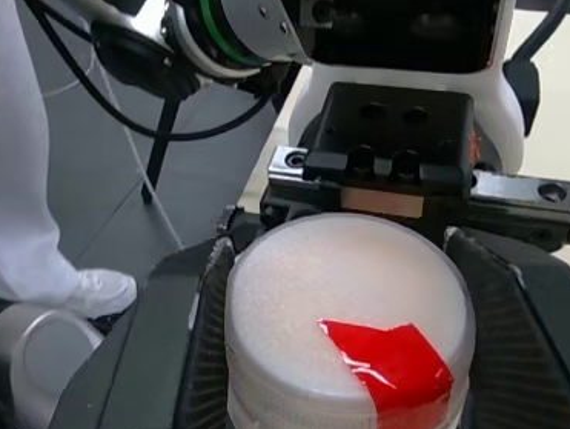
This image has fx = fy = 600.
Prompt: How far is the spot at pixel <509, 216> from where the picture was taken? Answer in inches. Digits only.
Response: 5.2

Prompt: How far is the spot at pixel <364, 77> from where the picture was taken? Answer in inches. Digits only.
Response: 5.4

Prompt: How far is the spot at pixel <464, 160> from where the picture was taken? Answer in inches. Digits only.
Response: 5.2

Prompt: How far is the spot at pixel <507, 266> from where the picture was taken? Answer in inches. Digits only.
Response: 3.0

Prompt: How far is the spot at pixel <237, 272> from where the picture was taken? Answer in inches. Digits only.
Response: 3.6

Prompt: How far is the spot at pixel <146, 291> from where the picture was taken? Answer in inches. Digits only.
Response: 3.0

